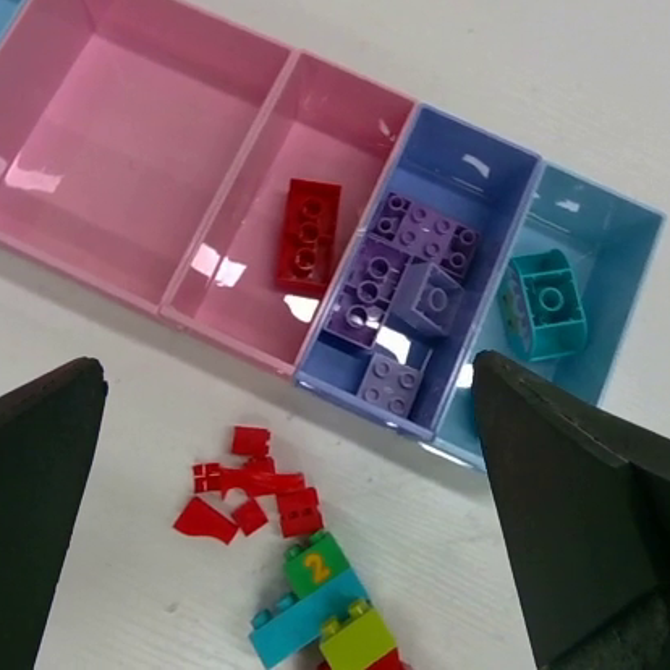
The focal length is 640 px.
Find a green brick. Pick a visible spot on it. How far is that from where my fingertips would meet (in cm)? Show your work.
Where the fingertips would meet: at (286, 369), depth: about 14.9 cm
Green brick: at (311, 565), depth: about 33.6 cm
Ahead = object depth - fingertip depth = 33.6 - 14.9 = 18.7 cm
Right of the fingertips: about 0.6 cm
Down from the fingertips: about 12.8 cm
Total distance = sqrt(ahead^2 + right^2 + down^2) = sqrt(18.7^2 + 0.6^2 + 12.8^2) = 22.7 cm
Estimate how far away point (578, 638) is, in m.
0.09
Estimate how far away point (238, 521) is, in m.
0.36
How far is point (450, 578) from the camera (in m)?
0.37
